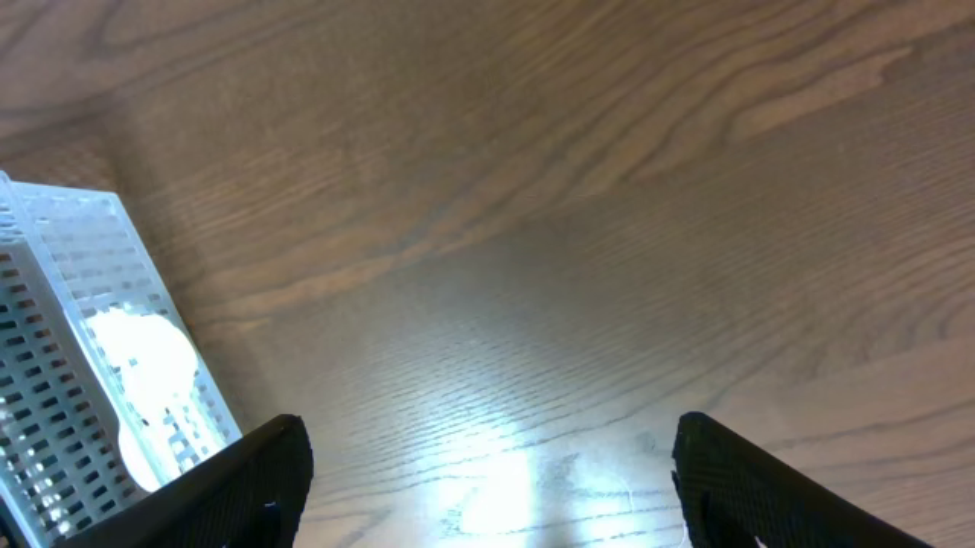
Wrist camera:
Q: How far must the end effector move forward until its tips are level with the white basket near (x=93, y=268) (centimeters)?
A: Roughly 23.3 cm.
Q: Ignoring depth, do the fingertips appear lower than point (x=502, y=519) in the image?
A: No.
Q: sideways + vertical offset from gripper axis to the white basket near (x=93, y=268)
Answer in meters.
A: Move the gripper 0.269 m to the left and 0.066 m down.
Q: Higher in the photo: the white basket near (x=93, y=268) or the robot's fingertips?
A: In the photo, the white basket near (x=93, y=268) appears higher than the robot's fingertips.
